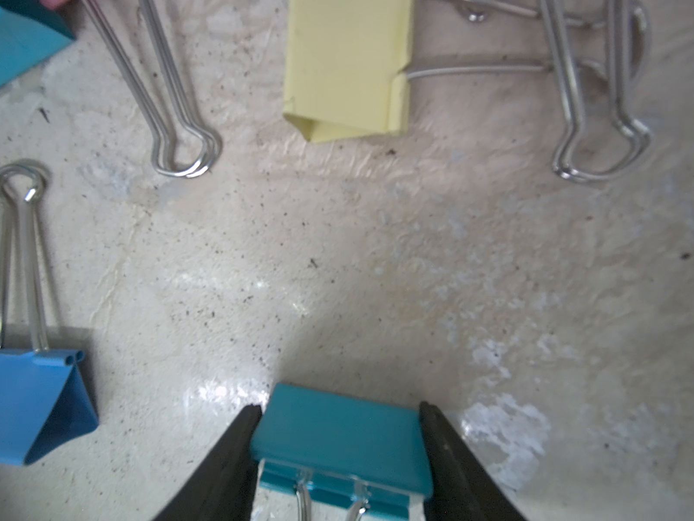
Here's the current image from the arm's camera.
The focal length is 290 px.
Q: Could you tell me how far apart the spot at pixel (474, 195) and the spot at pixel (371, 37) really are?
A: 5.1 centimetres
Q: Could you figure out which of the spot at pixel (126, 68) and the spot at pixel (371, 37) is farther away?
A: the spot at pixel (126, 68)
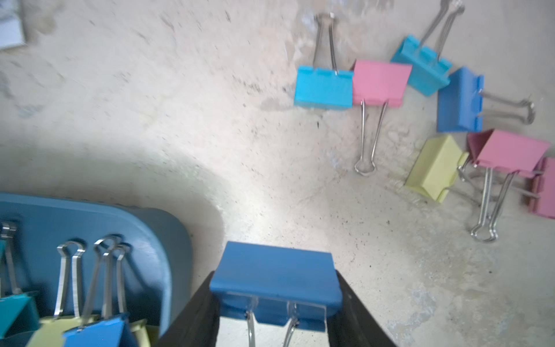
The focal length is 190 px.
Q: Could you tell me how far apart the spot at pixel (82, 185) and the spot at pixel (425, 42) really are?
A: 37.7 centimetres
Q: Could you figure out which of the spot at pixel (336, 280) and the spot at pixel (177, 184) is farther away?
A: the spot at pixel (177, 184)
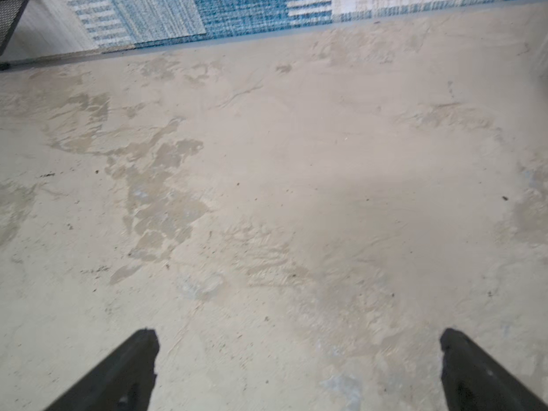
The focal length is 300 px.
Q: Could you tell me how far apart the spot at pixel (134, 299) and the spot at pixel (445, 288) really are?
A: 29.0 centimetres
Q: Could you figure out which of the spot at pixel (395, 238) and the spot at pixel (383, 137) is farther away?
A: the spot at pixel (383, 137)
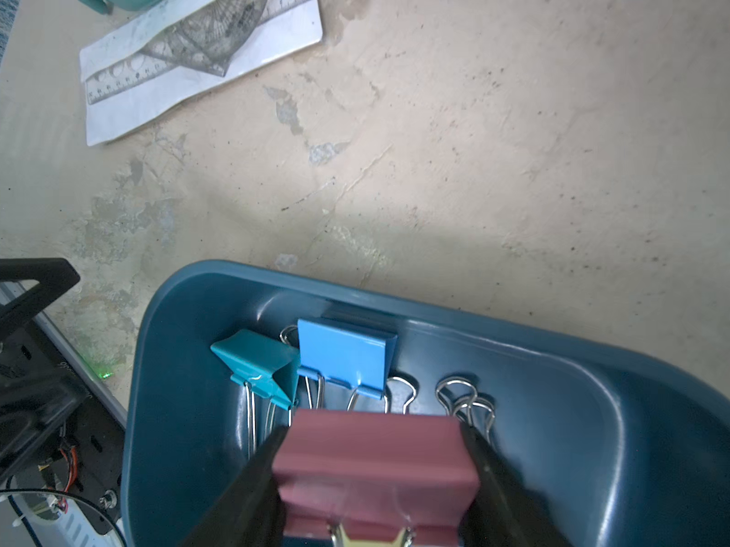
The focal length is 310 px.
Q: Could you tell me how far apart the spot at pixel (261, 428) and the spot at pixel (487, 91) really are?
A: 23.4 centimetres
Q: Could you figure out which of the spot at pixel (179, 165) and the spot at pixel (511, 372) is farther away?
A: the spot at pixel (179, 165)
